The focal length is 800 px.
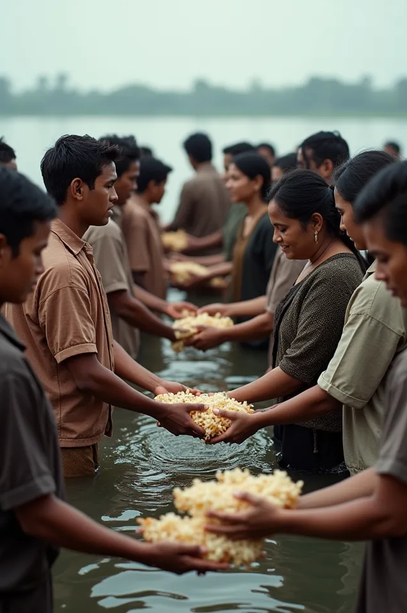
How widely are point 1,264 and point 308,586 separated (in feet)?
8.25

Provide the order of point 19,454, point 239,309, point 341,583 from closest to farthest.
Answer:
point 19,454, point 341,583, point 239,309

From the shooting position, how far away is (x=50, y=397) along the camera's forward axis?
4.51m

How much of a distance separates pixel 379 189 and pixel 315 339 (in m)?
2.21

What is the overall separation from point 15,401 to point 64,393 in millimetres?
2095

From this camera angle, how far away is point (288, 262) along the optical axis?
631 centimetres

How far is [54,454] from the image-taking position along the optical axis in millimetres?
2689

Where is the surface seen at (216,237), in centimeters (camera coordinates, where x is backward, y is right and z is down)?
(-1287, 21, -110)

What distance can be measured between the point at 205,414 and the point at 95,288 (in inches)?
39.1

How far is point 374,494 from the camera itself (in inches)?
101

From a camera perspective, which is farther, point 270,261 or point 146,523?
point 270,261

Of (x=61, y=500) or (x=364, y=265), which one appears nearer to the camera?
(x=61, y=500)

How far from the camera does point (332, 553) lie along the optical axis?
4478mm

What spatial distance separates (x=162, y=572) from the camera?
14.0 ft

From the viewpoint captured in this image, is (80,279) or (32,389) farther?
(80,279)

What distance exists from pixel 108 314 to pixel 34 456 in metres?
2.31

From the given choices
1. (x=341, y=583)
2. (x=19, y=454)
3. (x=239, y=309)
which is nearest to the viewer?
(x=19, y=454)

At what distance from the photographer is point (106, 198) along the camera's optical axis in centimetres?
479

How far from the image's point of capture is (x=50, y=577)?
2804 millimetres

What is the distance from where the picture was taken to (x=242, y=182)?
8801 mm

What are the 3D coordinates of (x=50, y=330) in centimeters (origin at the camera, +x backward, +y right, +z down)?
(-437, -84, 13)

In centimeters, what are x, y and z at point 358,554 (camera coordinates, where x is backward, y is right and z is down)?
(-445, 86, 137)

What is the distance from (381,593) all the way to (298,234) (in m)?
2.61
